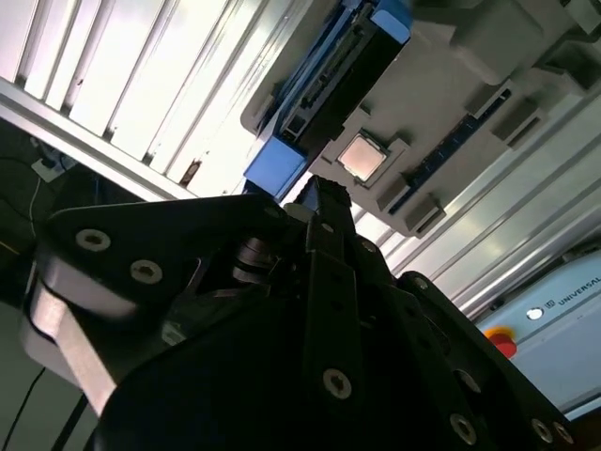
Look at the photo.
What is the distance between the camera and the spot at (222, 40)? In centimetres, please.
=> Approx. 30.0 centimetres.
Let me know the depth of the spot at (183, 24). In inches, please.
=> Approx. 11.6 inches.
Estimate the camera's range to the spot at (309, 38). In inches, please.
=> Approx. 11.4 inches.
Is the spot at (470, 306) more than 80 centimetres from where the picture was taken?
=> Nope.
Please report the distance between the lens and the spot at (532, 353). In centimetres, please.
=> Approx. 43.3 centimetres.
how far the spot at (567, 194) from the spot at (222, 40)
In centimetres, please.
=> Approx. 35.2 centimetres.
